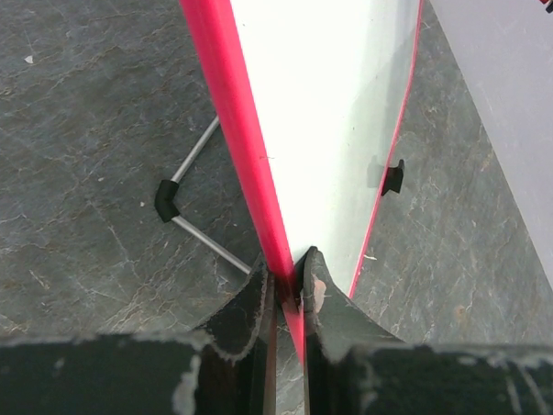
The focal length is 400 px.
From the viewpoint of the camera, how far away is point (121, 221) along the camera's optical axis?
0.743 feet

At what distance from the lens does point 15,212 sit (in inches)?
7.80

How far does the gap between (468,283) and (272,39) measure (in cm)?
42.7

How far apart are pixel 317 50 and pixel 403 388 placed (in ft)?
0.322

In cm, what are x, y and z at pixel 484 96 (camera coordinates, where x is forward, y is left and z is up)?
(58.5, -31.6, 16.8)

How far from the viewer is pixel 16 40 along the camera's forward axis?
0.718ft

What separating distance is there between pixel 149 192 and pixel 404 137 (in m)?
0.295

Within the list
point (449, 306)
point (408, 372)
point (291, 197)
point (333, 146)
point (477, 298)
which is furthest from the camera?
point (477, 298)

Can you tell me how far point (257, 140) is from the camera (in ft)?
0.271

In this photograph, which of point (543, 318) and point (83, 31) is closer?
point (83, 31)

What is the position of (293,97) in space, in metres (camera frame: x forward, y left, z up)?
(0.098, -0.004, 0.027)

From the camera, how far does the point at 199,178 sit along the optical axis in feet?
0.864

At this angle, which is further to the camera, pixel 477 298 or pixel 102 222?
pixel 477 298

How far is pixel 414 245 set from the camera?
389mm

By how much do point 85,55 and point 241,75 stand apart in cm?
20.8

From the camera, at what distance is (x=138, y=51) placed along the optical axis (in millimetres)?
261

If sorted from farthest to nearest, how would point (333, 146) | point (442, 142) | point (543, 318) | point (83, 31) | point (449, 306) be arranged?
point (543, 318), point (442, 142), point (449, 306), point (83, 31), point (333, 146)

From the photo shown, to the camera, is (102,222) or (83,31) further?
(83,31)

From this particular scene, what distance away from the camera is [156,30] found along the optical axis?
272mm

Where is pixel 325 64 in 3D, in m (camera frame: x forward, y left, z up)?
(0.119, -0.015, 0.043)

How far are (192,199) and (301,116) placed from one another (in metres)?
0.163

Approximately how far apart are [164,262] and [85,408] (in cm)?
21.0

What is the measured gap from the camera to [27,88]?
0.216m
